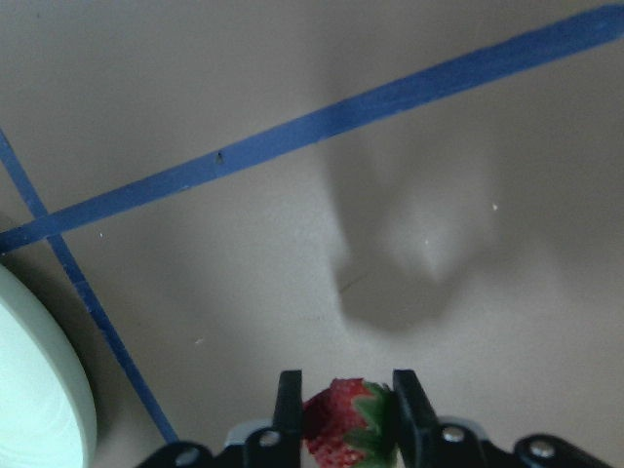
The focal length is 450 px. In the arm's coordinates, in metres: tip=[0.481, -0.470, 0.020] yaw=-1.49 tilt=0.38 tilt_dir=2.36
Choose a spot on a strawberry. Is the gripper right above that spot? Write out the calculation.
Strawberry: pixel (347, 418)
Spot straight below the gripper: (347, 398)
Error right in the image ≈ 0.005 m
Error up in the image ≈ 0.010 m (measured in the arm's xy plane; from this camera angle, the point appears below the landing spot)
Image right, in the arm's axes = (cos(yaw), sin(yaw)) = (cos(-1.49), sin(-1.49)) = (0.081, -0.997)
Image up, in the arm's axes = (-sin(yaw), cos(yaw)) = (0.997, 0.081)
Move = error right × image right + error up × image up = 0.005 × (0.081, -0.997) + 0.010 × (0.997, 0.081) = (0.010, -0.004) m
Target = tip + move = (0.481, -0.470) + (0.010, -0.004) = (0.491, -0.474) m
Length of the move = √(0.010² + (-0.004)²) = 0.011 m
Lined up (within 0.02 m)? 0.011 < 0.02, so yes
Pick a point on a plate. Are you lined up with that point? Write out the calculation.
Plate: pixel (49, 431)
Spot straight below the gripper: (347, 398)
Error right in the image ≈ -0.180 m
Error up in the image ≈ -0.082 m
Image right, in the arm's axes = (cos(yaw), sin(yaw)) = (cos(-1.49), sin(-1.49)) = (0.081, -0.997)
Image up, in the arm's axes = (-sin(yaw), cos(yaw)) = (0.997, 0.081)
Move = error right × image right + error up × image up = -0.180 × (0.081, -0.997) + (-0.082) × (0.997, 0.081) = (-0.096, 0.173) m
Target = tip + move = (0.481, -0.470) + (-0.096, 0.173) = (0.385, -0.297) m
Length of the move = √((-0.096)² + 0.173²) = 0.198 m
Lined up (within 0.02 m)? 0.198 ≥ 0.02, so no
